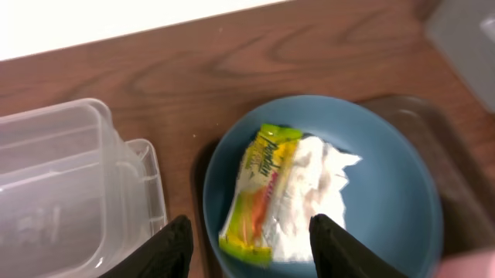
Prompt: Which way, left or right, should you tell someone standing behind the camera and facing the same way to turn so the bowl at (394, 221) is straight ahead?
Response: right

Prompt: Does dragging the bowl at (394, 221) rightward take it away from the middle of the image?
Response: yes

